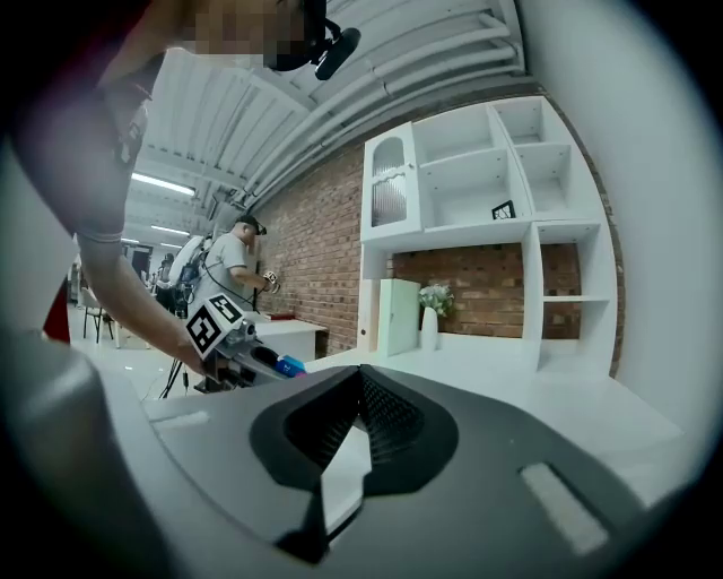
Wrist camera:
Depth to the spot at pixel (x=280, y=285), please. Measure in centimeters.
Answer: 188.2 centimeters
What's the z-distance of the spot at pixel (x=373, y=135) from the camera? Measure in centimeters.
Answer: 125.3 centimeters
Please estimate how far the spot at pixel (x=280, y=285) lies from the spot at pixel (x=216, y=370). Measure in centimeters.
Answer: 185.3 centimeters
How far back is the spot at pixel (x=486, y=153) relative to the spot at pixel (x=477, y=385), as seen by the camera? Measure in centimeters.
Answer: 9.9 centimeters
Does the spot at pixel (x=359, y=137) fall at a range of less than 300 centimeters from the camera?
Answer: yes
How far off is the spot at pixel (x=216, y=370) from whoever took this picture? Measure in centimeters.
Answer: 18.9 centimeters
please estimate depth for the spot at pixel (x=435, y=331)
Measure in centimeters.
Answer: 75.0 centimeters
How far is the spot at pixel (x=373, y=135) located from the spot at pixel (x=486, y=153)? Measure in centimeters.
Answer: 118.0 centimeters
